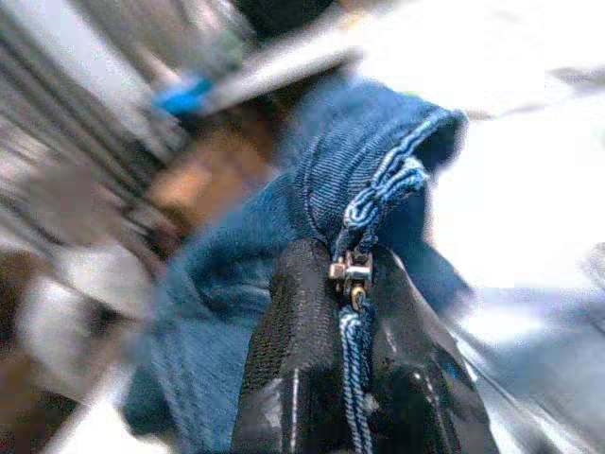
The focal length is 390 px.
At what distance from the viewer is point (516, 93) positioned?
1.505ft

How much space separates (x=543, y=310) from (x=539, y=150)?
23.0 cm

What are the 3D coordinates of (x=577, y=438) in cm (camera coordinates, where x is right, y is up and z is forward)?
(13.9, -10.8, 19.7)

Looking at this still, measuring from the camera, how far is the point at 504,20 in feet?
1.798

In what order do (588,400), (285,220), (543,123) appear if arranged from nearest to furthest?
(285,220) → (588,400) → (543,123)

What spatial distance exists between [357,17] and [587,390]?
43.18 inches

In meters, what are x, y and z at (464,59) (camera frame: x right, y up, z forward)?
(0.236, 0.251, 0.569)

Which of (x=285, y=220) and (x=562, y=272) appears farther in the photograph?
(x=562, y=272)

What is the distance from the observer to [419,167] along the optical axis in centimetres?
7.8

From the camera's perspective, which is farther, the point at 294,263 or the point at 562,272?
the point at 562,272

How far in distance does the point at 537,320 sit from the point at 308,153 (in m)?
0.220

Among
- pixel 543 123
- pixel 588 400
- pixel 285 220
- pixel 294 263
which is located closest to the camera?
pixel 294 263

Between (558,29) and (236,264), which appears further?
(558,29)

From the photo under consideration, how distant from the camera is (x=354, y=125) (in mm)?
94

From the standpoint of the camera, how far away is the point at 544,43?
44.2cm

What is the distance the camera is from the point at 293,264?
77 mm

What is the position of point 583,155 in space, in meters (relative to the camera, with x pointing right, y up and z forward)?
(0.271, 0.070, 0.372)

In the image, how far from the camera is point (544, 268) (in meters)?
0.263

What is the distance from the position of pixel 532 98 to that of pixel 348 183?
47.0cm

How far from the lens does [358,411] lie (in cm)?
6.2

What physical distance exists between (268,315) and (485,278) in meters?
0.261

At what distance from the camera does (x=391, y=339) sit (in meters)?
0.060
